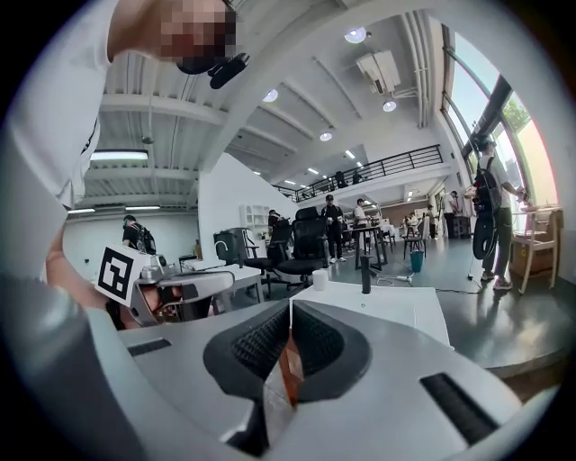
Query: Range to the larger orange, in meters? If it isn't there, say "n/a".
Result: n/a
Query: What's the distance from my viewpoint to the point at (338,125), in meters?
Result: 6.25 metres
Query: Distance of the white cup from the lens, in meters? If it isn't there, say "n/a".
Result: 0.74 metres
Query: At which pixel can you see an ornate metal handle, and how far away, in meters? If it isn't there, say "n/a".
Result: n/a
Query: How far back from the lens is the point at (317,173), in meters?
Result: 8.43 metres
